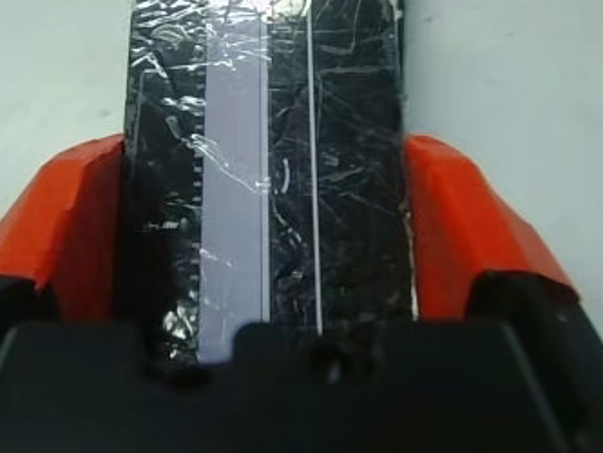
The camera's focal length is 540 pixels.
Along the camera's viewing axis, point (26, 258) is 8 cm out.
The camera sees point (529, 67) at a depth of 18 cm.
Point (587, 214) is at a depth of 16 cm.
